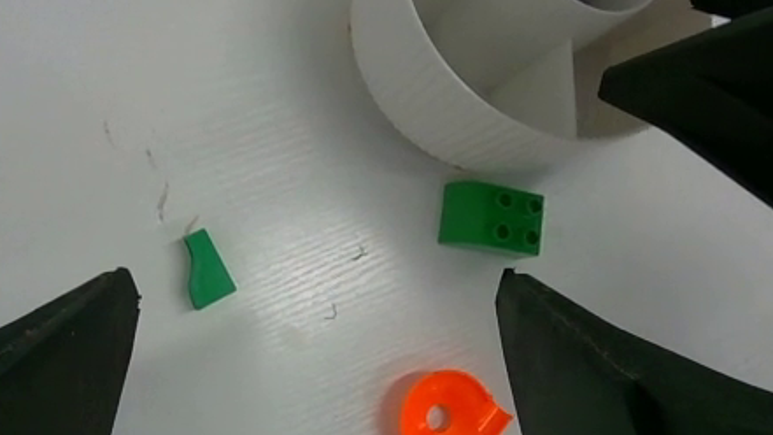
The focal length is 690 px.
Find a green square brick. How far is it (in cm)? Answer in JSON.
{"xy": [496, 220], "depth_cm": 34.1}
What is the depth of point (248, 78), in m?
0.338
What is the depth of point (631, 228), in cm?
38.3
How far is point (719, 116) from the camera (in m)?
0.222
